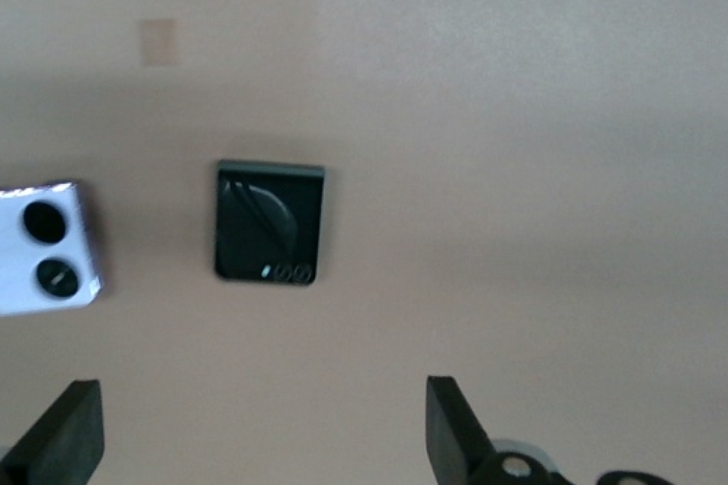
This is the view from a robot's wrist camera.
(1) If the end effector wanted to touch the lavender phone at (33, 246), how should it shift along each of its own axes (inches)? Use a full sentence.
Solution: In the tool frame, the lavender phone at (33, 246) is offset from the fingertips by 6.7 inches to the left, 0.0 inches up and 8.0 inches forward.
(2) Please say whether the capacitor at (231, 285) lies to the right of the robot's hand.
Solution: The camera can't see the capacitor from here.
